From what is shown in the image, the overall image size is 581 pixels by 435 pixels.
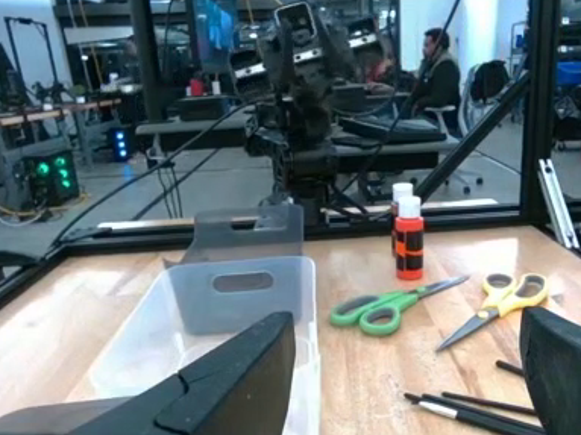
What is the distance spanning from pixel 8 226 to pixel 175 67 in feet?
11.57

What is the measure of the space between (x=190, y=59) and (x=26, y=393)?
0.99 metres

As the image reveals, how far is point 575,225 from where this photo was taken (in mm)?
737

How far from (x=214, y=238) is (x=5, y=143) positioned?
4.61 m

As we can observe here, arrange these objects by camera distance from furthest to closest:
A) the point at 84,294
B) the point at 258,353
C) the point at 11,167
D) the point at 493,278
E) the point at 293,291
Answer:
the point at 11,167, the point at 84,294, the point at 493,278, the point at 293,291, the point at 258,353

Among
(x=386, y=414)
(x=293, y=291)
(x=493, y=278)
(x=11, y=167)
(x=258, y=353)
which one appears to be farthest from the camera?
(x=11, y=167)

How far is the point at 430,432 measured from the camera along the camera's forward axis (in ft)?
1.09

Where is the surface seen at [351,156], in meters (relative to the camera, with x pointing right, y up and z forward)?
(0.143, 0.140, 1.136)

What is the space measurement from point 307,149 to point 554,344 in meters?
0.66

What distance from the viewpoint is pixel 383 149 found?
1164mm

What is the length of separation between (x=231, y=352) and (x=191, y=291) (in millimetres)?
417

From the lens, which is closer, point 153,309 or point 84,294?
point 153,309

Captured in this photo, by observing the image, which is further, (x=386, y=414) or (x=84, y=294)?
(x=84, y=294)

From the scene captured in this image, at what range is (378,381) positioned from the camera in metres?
0.40

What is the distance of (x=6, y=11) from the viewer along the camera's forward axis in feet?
16.49

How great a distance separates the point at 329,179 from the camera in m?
0.77

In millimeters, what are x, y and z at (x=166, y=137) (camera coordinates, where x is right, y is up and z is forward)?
(-297, 194, 1259)

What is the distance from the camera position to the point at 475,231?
0.74 meters

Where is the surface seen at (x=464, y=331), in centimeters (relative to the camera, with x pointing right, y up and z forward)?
(16.8, -10.9, 45.1)

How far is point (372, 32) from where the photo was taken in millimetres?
602

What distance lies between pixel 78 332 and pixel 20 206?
4542mm

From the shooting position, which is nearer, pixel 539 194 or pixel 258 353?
pixel 258 353

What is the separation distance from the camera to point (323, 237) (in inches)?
30.16
